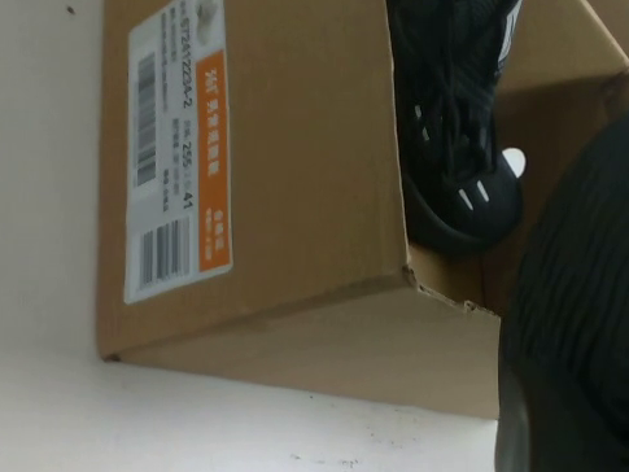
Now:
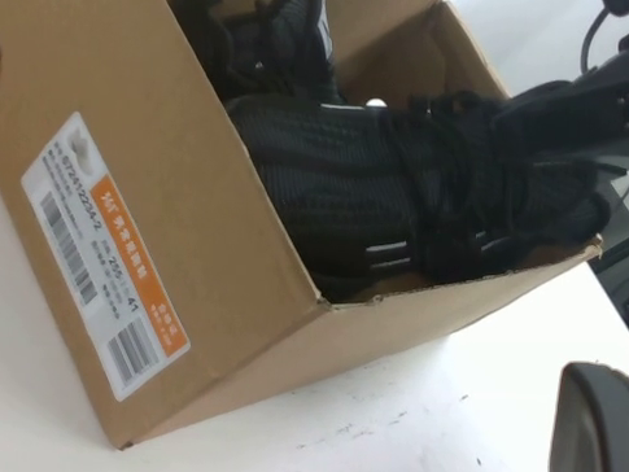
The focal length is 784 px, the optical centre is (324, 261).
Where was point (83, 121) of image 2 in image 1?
out of view
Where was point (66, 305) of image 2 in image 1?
[117, 179]
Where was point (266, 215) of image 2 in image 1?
[386, 144]
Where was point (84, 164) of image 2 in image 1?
[203, 31]
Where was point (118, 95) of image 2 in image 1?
out of view
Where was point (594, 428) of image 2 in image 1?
on the gripper
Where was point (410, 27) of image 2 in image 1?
[585, 87]
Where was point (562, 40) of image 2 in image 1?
out of view
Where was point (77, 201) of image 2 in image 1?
[177, 70]
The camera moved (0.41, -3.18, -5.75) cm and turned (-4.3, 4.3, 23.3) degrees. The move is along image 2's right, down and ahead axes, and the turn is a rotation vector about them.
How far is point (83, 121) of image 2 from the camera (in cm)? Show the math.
Match in image 1: out of view, so can't triangulate
Estimated depth ~ 31.4 cm
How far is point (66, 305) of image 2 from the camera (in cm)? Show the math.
Match in image 1: (117, 179)
Lens distortion: small
Without the rotation = (117, 179) rotated by (4.3, -4.3, -23.3) degrees = (24, 222)
Parallax in y = 222 - 305 = -83 px
Pixels from centre = 222 - 261 = -39 px
Depth = (focal length * move down - pixels from centre * move ahead) / parallax = (784 * (-3.18) - (-39) * (-5.75)) / (-83) = (-2493.12 - 224.25) / (-83) = -2717.37 / (-83) = 32.7 cm
